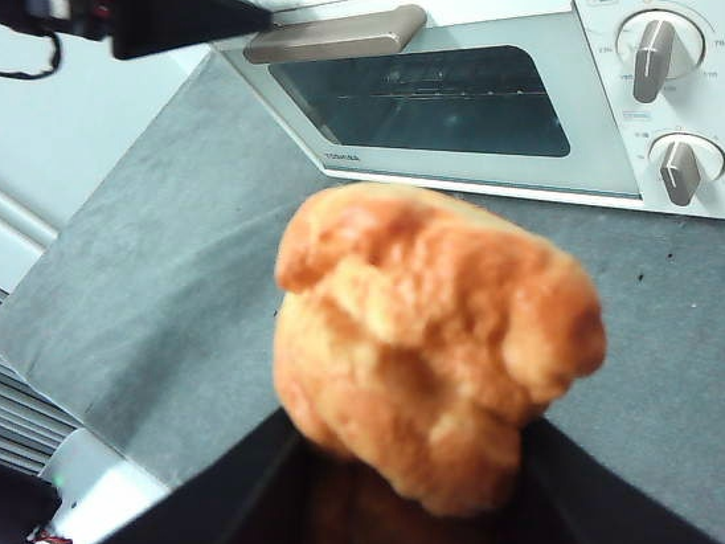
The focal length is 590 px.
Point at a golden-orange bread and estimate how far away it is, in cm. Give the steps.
Pixel: (435, 323)
Opposite edges: (279, 250), (544, 410)
Size in the image = √((544 − 279)² + (410 − 250)²) = 310 px
Physical size ≈ 4.5 cm
Depth = focal length × physical size ÷ size in the image = 590 × 4.5 ÷ 310 = 8.6 cm
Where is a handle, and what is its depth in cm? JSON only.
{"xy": [371, 35], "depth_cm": 31.3}
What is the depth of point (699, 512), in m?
0.29
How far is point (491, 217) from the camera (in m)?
0.09
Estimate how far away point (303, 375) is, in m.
0.08
